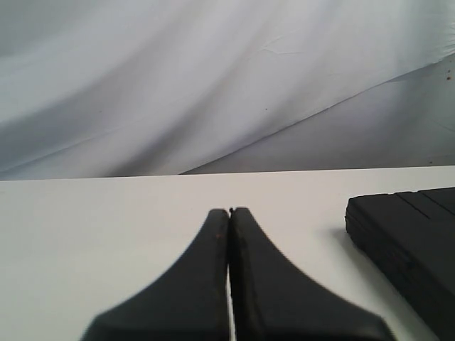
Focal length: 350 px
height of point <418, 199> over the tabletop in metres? Its height is 0.056 m.
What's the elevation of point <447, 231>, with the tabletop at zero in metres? It's 0.056 m up.
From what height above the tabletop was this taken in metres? It's 0.297 m up.
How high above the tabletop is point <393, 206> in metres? It's 0.057 m up.
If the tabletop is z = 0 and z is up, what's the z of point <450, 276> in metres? It's 0.057 m up.
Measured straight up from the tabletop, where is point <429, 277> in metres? Its height is 0.055 m.
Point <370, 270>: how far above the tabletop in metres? Its height is 0.000 m.
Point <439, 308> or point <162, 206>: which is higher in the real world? Point <439, 308> is higher.
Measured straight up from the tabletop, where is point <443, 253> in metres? It's 0.056 m up.
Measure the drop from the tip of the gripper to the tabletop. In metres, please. The tips are 0.224 m up.
